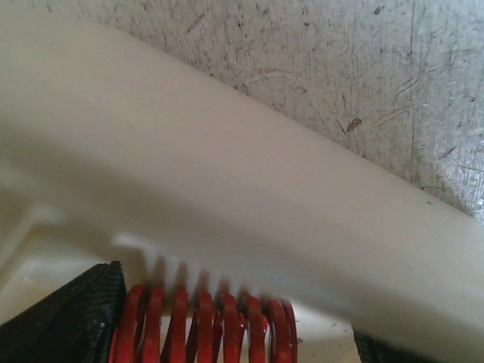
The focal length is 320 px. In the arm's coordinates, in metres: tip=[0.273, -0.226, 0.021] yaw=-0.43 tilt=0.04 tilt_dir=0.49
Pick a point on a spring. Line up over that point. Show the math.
Spring: pixel (136, 344)
Where the gripper would land: (239, 274)
Gap right in the image ≈ -0.027 m
Gap up in the image ≈ -0.005 m
Image right, in the arm's axes = (cos(yaw), sin(yaw)) = (cos(-0.43), sin(-0.43)) = (0.909, -0.417)
Image up, in the arm's axes = (-sin(yaw), cos(yaw)) = (0.417, 0.909)
Move = gap right · image right + gap up · image up = -0.027 · (0.909, -0.417) + (-0.005) · (0.417, 0.909) = (-0.027, 0.007) m
Goal = tip + move = (0.273, -0.226) + (-0.027, 0.007) = (0.246, -0.219) m
Length of the move = √((-0.027)² + 0.007²) = 0.028 m
Already lined up (within 0.02 m)? 0.028 ≥ 0.02, so no
